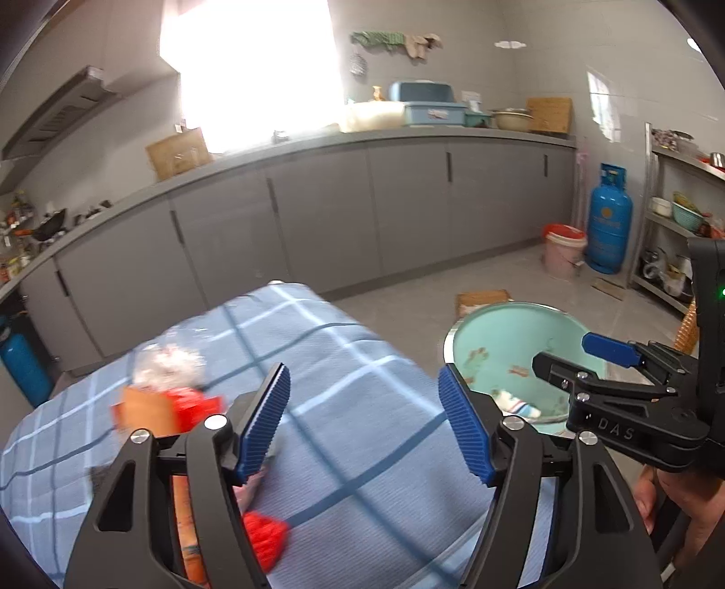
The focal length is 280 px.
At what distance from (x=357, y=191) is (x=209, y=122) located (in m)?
1.01

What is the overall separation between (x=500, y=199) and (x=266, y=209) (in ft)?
4.02

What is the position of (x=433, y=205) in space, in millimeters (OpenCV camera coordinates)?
(340, -444, 1269)

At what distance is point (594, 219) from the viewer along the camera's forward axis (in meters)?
1.18

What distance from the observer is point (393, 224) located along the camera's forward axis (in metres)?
1.26

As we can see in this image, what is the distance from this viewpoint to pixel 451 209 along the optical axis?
4.298 ft

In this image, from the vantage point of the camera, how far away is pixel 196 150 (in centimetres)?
113.4

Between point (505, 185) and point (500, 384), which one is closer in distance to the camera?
point (500, 384)

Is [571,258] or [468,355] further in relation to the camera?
[571,258]

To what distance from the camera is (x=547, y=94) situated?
1.36 meters

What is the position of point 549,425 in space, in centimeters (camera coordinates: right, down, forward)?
(17.9, 12.2, 20.3)

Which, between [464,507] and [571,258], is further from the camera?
[571,258]

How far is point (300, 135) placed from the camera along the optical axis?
55.01 inches

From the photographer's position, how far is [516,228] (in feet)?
4.95

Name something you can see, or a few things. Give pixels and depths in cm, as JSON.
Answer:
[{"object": "checked cloth", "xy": [345, 363], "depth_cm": 31.8}, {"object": "grey cabinets", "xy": [317, 213], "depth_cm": 112.4}]

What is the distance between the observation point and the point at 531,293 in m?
1.20

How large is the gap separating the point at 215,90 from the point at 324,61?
659 mm

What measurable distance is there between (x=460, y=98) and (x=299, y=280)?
1681 mm
